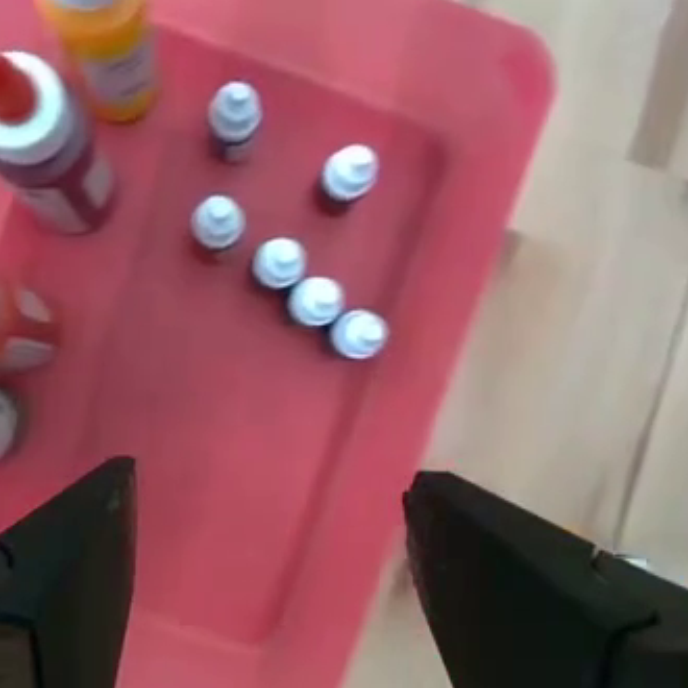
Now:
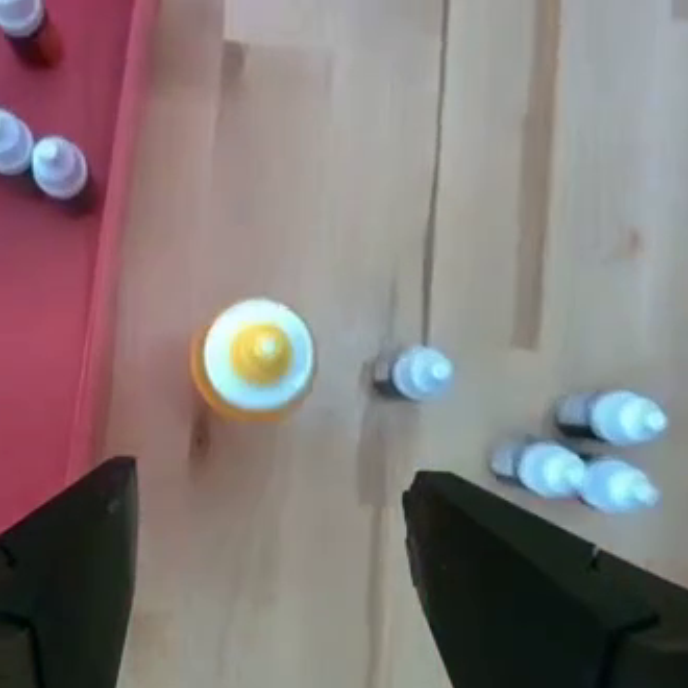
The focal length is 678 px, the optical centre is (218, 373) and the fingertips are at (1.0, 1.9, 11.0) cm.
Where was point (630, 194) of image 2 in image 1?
out of view
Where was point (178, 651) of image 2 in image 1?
out of view
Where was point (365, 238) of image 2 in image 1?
[585, 433]
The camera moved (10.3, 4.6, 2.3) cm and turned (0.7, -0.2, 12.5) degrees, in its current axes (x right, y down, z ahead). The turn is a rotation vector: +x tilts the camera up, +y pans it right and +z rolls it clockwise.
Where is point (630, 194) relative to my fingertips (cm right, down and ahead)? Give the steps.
Same point in image 1: out of view, so can't triangulate
Depth by eye ≈ 26.1 cm
Right of the camera ≈ 16.1 cm
Down from the camera ≈ -7.0 cm
From the fingertips = (right, down, depth) - fingertips = (16.1, -7.0, 26.1) - (1.0, 1.9, 11.0) = (15.1, -8.9, 15.1) cm
Between the fingers? no
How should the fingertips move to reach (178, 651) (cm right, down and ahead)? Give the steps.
Same point in image 1: out of view, so can't triangulate
Depth by eye ≈ 25.6 cm
Right of the camera = (x - centre x) · depth / focal length = (178 - 218) · 25.6 / 678 = -1.5 cm
Down from the camera = (y - centre y) · depth / focal length = (651 - 373) · 25.6 / 678 = 10.5 cm
From the fingertips = (right, down, depth) - fingertips = (-1.5, 10.5, 25.6) - (1.0, 1.9, 11.0) = (-2.5, 8.6, 14.6) cm
Between the fingers? no
